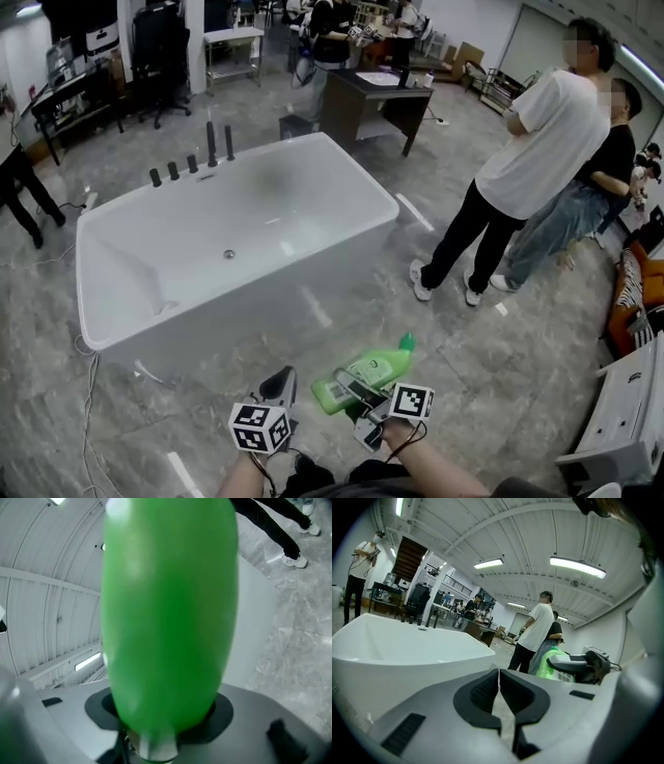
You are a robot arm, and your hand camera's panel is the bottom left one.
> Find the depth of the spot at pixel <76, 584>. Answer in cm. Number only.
141.1
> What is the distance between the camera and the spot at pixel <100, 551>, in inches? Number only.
61.7
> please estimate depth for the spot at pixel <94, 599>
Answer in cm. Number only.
226.1
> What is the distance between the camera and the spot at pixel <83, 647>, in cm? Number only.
238.4
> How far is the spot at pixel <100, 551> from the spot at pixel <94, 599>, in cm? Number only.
135.6
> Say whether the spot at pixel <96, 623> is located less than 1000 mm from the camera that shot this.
nope
